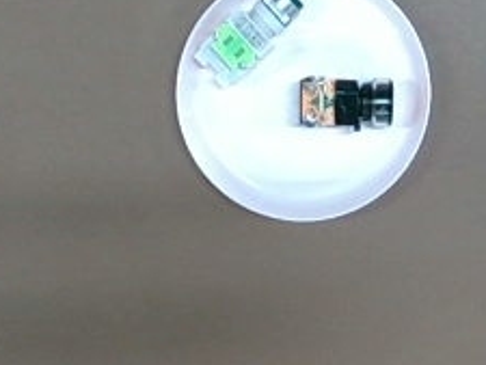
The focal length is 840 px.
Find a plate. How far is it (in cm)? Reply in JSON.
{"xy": [288, 171], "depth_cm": 62.9}
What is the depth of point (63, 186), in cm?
64.1
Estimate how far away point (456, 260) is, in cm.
63.3
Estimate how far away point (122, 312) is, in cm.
65.3
